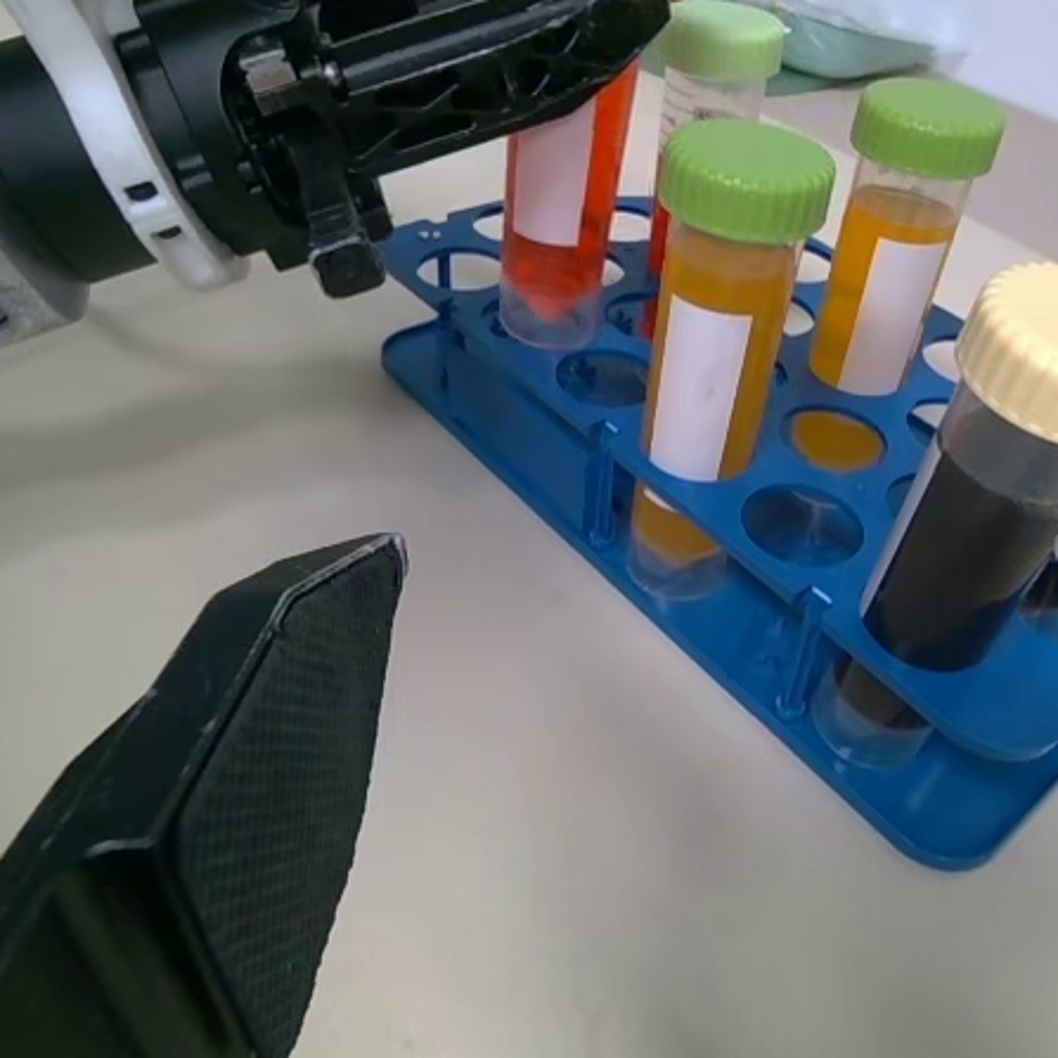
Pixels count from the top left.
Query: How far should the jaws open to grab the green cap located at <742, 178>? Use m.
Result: I'd put it at 0.034 meters.
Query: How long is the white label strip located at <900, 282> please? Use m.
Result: Approximately 0.041 meters.
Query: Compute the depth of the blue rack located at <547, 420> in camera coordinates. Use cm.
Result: The blue rack located at <547, 420> sits about 24.9 centimeters away.
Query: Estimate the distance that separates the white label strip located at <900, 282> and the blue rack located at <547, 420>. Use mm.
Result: It comes to 98 millimeters.
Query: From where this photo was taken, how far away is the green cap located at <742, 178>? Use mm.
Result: The depth is 175 millimeters.
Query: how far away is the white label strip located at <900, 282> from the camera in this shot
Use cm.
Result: Close to 23.9 centimeters.
